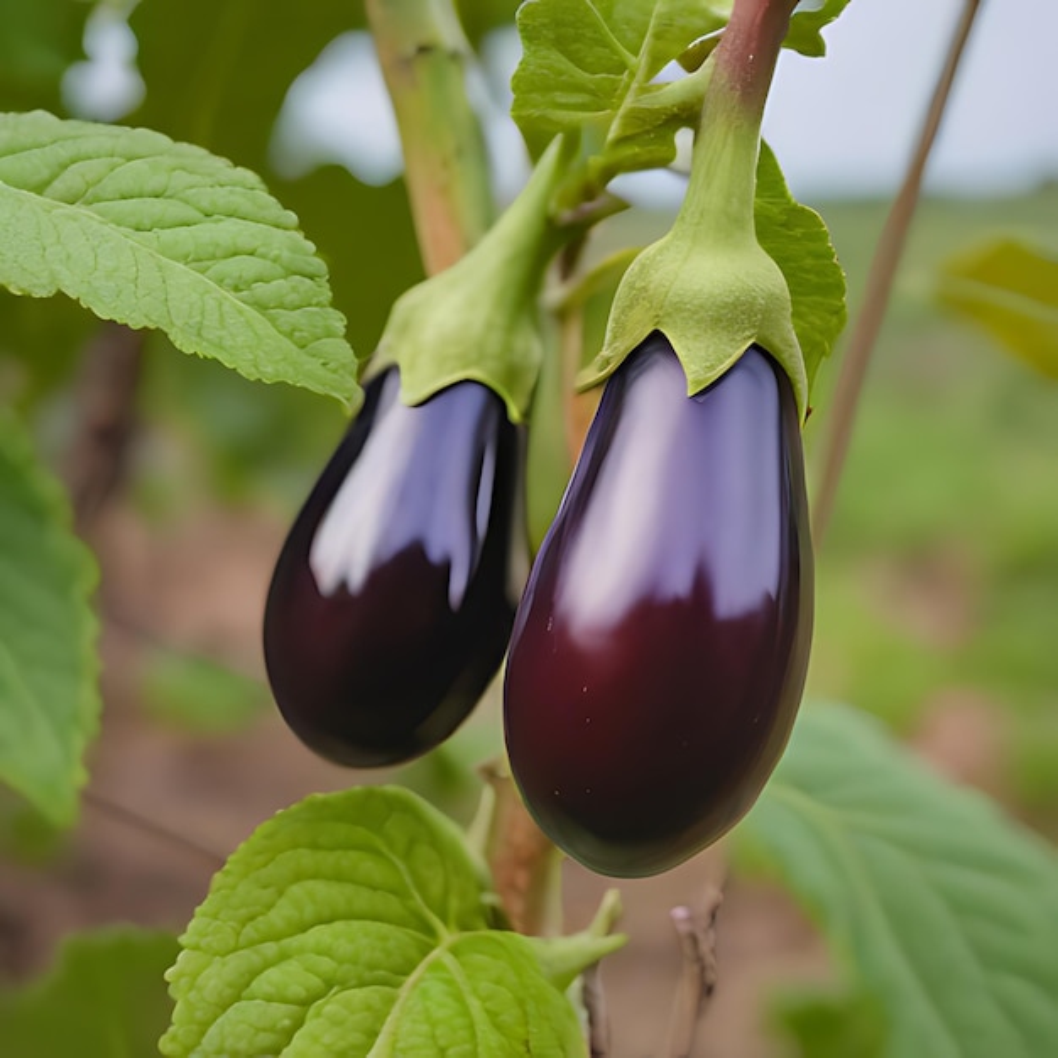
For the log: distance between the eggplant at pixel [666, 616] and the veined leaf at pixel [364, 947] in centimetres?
16.2 cm
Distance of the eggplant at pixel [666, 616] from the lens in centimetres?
47.0 cm
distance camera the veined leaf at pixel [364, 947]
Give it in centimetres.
57.8 cm
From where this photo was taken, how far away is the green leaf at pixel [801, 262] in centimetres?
53.8 cm
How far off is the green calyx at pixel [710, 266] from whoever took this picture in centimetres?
48.9 cm
